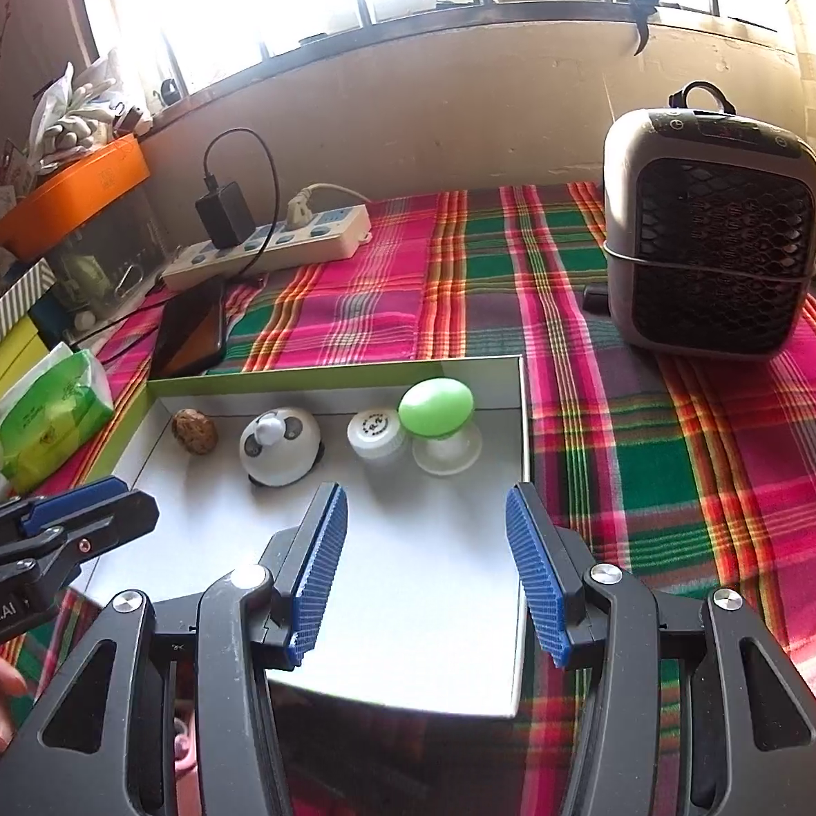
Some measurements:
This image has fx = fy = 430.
**Question:** How much distance lies between the green round lid located at (434, 407) and the small heater located at (715, 201), point to point? Round it. Say it as you would aloud.
**Answer:** Sixteen centimetres

**Question:** How wide should I open the fingers to get around the green round lid? Round it. Say it as you would aloud.
**Answer:** Three centimetres

**Question:** From the camera, how far is the small heater located at (715, 201)? Round it. Say it as you would aloud.
**Answer:** Fourteen centimetres

